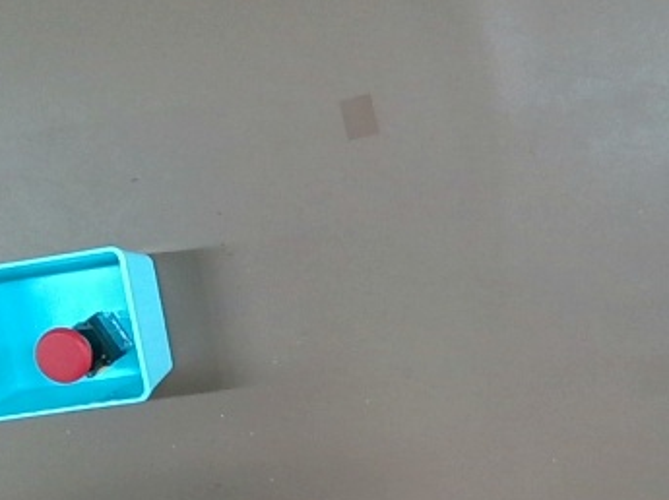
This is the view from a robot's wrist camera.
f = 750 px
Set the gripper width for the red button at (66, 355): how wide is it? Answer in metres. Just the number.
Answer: 0.040
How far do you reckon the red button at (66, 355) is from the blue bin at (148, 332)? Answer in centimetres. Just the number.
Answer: 5.7
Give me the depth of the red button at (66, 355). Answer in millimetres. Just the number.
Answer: 508
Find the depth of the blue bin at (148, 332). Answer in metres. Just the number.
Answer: 0.539
